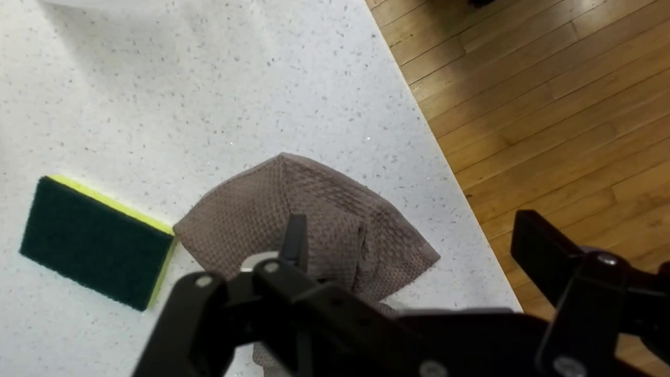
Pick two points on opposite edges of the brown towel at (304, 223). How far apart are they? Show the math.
Actual size ≈ 17.8 cm
Endpoints: (194, 206), (428, 244)
Apparent size = √((428 - 194)² + (244 - 206)²) = 237 px
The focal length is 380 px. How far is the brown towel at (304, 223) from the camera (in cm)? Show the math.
Depth = focal length × actual size / apparent size = 380 × 17.8 / 237 = 28.5 cm
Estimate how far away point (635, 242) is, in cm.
116.3
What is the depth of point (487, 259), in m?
0.286
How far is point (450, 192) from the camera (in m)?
0.279
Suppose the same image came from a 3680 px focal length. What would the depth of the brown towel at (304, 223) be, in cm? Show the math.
Depth = focal length × actual size / apparent size = 3680 × 17.8 / 237 = 276.4 cm
